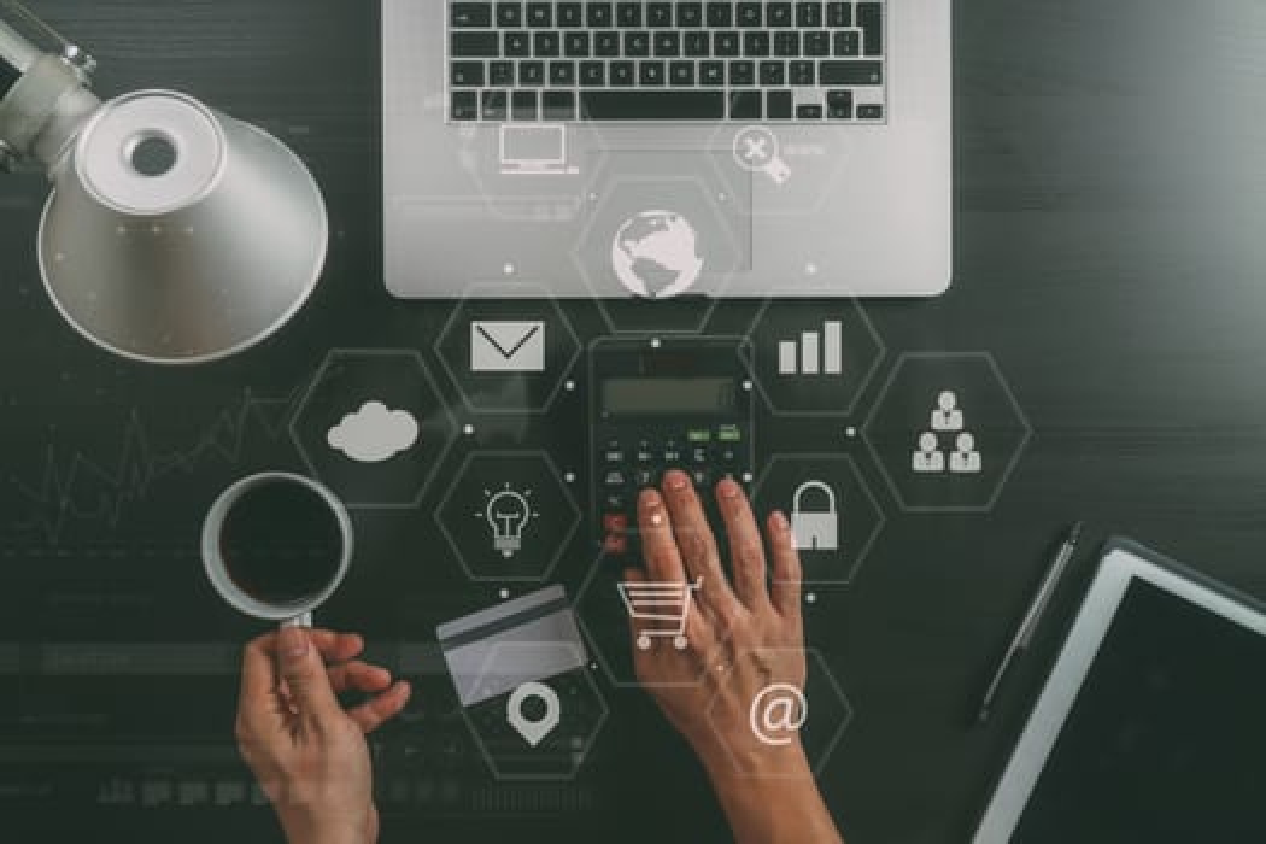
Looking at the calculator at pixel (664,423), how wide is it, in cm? 12.1 cm
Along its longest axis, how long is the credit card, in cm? 8.5 cm
